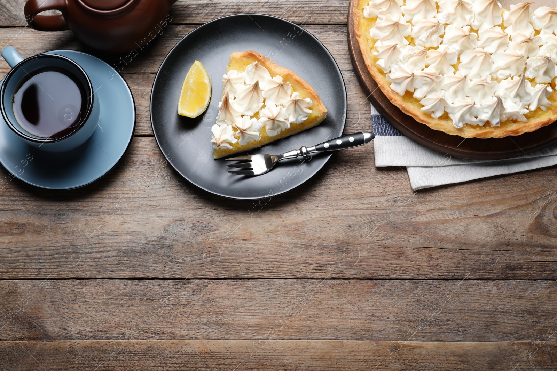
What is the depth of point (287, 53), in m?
1.071
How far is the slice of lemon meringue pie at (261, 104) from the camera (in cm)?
105.6
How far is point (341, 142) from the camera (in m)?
1.050
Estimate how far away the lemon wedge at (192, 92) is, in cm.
106.3
